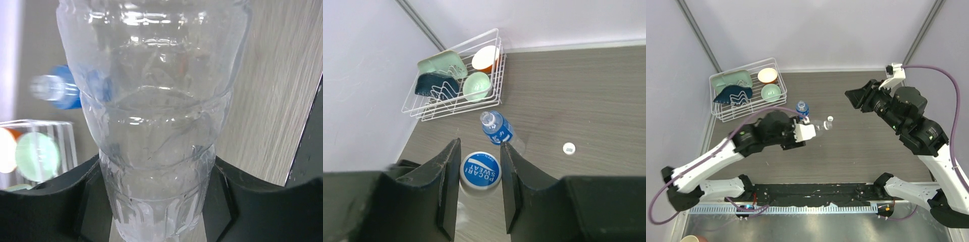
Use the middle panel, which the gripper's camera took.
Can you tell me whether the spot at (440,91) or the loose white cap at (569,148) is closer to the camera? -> the loose white cap at (569,148)
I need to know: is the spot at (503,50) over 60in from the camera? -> no
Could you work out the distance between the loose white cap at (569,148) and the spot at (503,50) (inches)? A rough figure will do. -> roughly 19in
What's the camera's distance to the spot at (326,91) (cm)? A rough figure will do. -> roughly 65cm
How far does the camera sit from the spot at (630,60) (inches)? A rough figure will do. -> roughly 22in
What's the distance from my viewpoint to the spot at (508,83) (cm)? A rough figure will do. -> roughly 74cm
